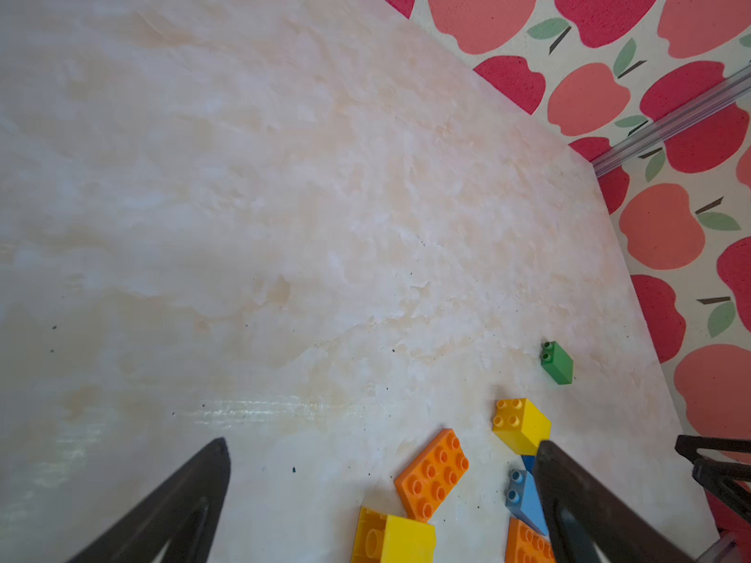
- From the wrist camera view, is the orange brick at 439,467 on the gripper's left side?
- no
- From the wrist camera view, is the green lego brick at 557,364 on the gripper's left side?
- no
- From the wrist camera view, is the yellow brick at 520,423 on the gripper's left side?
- no
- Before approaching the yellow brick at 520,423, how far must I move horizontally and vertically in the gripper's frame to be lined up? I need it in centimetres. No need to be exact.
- right 12 centimetres and down 15 centimetres
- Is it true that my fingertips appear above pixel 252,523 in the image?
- yes
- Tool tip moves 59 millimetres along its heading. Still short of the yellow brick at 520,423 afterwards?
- yes
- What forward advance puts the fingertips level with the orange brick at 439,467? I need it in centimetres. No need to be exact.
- 9 centimetres
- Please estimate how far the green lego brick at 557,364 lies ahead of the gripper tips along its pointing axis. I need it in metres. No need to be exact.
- 0.22 metres
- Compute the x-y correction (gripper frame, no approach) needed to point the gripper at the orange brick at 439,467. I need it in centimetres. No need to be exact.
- right 4 centimetres and down 14 centimetres
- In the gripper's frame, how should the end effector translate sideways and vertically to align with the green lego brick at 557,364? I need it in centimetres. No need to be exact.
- right 21 centimetres and down 17 centimetres
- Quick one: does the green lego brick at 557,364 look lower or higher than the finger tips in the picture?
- higher
